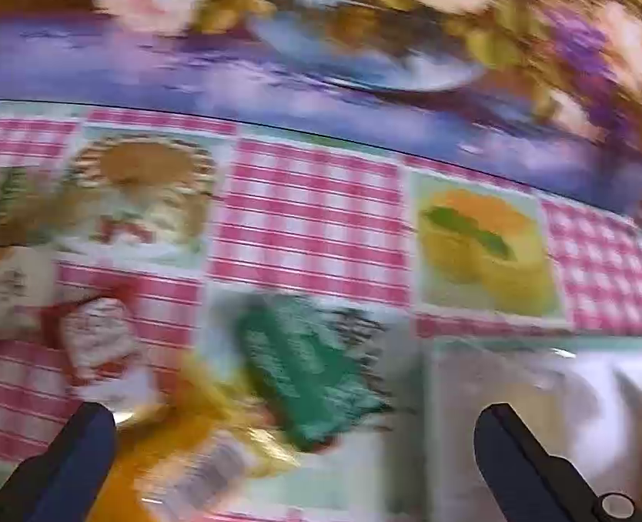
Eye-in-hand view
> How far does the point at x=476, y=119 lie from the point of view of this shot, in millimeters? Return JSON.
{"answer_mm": 332}
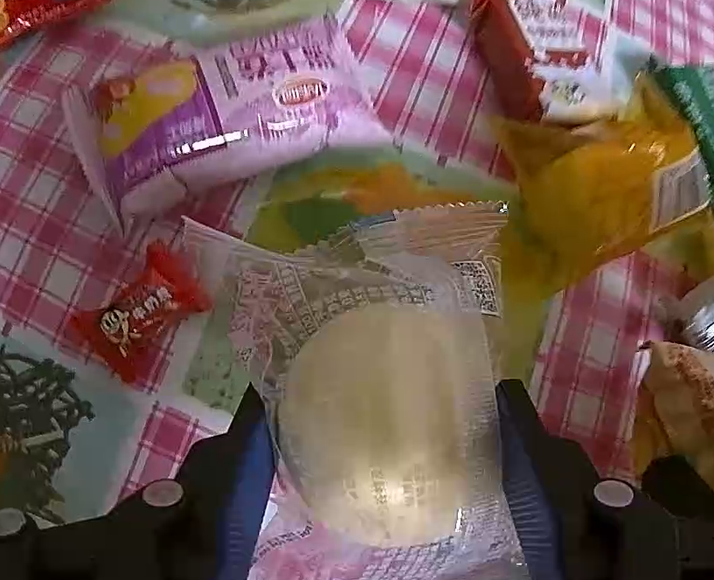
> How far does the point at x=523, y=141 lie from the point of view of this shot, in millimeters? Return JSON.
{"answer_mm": 170}
